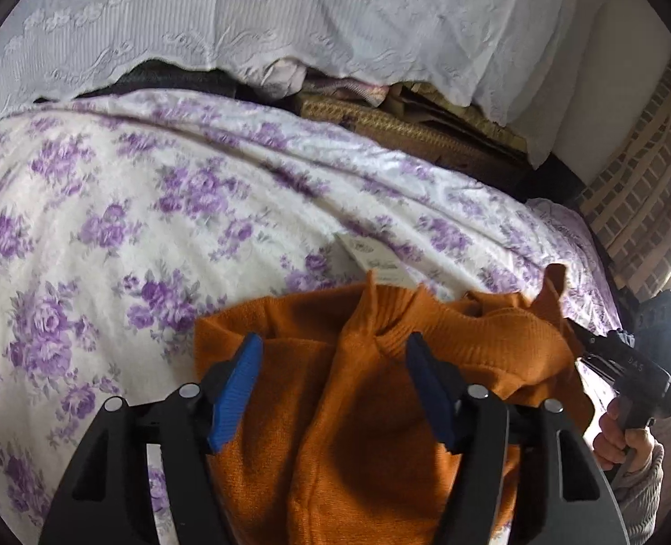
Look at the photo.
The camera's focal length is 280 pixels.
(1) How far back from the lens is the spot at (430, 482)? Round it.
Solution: 9 centimetres.
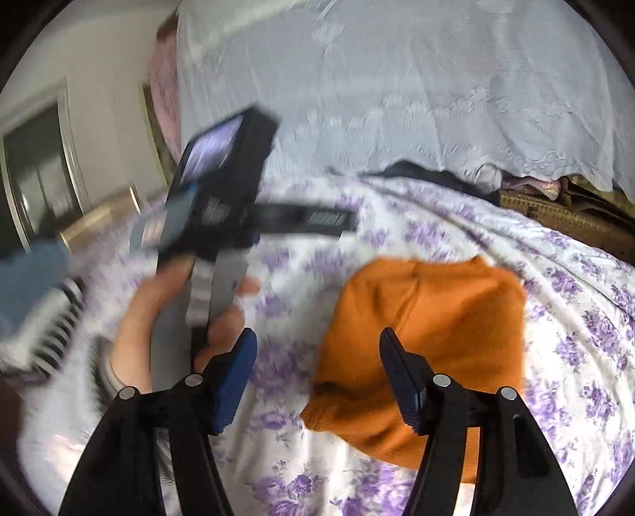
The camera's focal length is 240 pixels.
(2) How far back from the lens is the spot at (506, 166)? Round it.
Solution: 38 centimetres.
